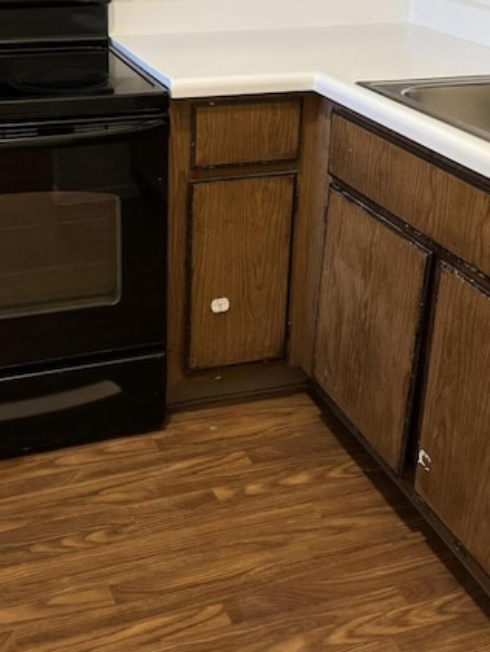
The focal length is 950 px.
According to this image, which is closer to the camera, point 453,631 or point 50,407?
point 453,631

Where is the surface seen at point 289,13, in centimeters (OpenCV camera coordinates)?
(13, -89, 264)

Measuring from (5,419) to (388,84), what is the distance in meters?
1.15

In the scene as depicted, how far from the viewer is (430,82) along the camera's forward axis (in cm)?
206

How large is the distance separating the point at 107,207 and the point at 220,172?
0.91 feet

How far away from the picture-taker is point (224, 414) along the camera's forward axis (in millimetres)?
2487

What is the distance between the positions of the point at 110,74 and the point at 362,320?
804 mm

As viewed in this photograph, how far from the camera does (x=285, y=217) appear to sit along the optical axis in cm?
227

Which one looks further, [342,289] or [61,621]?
[342,289]

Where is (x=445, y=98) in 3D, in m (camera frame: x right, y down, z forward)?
(0.44, -0.50, 2.07)

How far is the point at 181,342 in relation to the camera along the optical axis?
2.35 m

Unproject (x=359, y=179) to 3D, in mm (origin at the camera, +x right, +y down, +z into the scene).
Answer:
(246, -317, 2051)

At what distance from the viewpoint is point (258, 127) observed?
2.15m

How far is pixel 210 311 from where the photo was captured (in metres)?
2.32

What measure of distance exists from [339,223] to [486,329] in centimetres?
58

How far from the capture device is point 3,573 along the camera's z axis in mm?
1945

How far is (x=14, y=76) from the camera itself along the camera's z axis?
2.11 m

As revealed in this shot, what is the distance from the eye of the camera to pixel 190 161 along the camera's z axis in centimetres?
213

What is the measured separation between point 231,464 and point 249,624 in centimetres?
50

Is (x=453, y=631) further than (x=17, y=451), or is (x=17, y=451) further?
(x=17, y=451)

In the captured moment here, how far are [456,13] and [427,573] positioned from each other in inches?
59.2
